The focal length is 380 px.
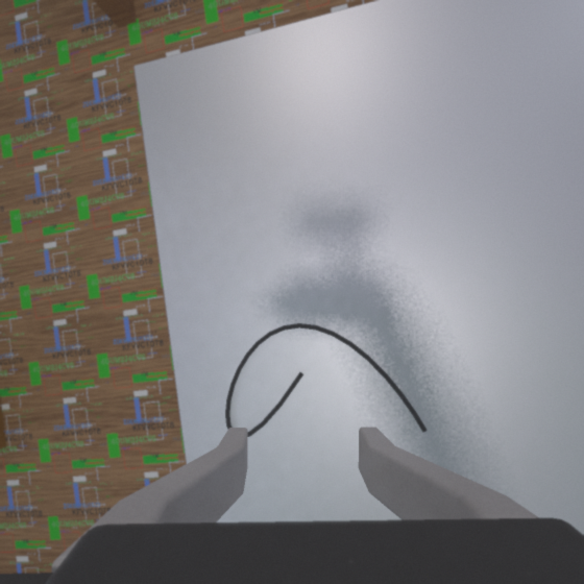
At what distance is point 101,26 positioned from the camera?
1.46 meters

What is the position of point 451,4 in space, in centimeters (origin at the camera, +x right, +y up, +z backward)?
(15.4, 27.8, -36.6)

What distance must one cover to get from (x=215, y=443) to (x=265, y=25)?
4.773 ft

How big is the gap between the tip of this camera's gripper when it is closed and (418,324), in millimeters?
266

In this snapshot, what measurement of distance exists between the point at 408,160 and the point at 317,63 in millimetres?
138

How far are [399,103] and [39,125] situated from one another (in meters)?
1.67

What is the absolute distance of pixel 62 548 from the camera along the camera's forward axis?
150.7 cm

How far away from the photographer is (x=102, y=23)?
4.790ft

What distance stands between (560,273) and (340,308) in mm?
205

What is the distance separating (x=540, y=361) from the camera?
35.4cm

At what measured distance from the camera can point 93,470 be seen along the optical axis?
1.48m

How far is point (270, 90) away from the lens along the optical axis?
398 mm

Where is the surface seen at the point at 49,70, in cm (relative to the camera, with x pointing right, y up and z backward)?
(-96.4, 88.1, -150.3)

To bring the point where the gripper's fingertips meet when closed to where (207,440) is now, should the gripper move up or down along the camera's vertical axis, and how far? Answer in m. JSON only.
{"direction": "down", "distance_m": 0.105}

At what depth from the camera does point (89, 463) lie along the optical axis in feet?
4.87

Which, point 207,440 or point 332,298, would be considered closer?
point 332,298

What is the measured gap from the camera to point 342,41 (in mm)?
384

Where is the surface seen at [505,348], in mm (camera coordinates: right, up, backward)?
(203, -54, -359)

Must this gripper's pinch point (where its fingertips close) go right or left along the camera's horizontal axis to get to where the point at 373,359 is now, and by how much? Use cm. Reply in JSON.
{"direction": "right", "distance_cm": 7.8}

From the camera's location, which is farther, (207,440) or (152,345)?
(152,345)

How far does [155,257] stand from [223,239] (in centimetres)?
111.2

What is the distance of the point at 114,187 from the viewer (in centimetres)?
145.6

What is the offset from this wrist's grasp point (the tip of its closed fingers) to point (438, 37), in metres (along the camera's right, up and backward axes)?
(0.139, 0.305, -0.231)

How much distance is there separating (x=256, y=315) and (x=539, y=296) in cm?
27.5
